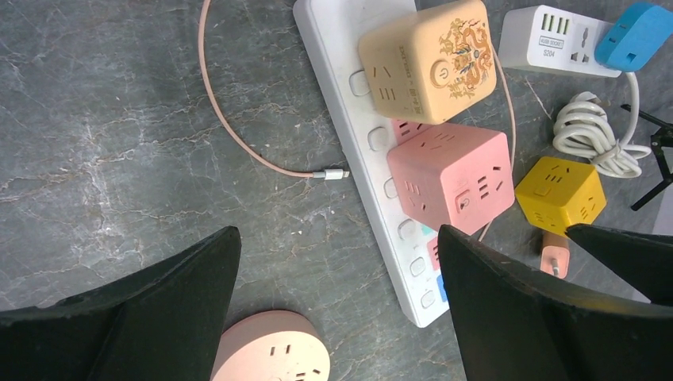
Relative to the blue plug at (641, 31), the beige cube plug at (426, 55) in camera depth is closer.
The gripper backs away from the yellow cube at (559, 190) by moving to the left.
toward the blue plug at (641, 31), the camera-relative depth direction for the white power strip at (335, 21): farther
Moving the blue plug at (641, 31) over to the beige cube plug at (426, 55) requires a horizontal shift in the frame to the left.
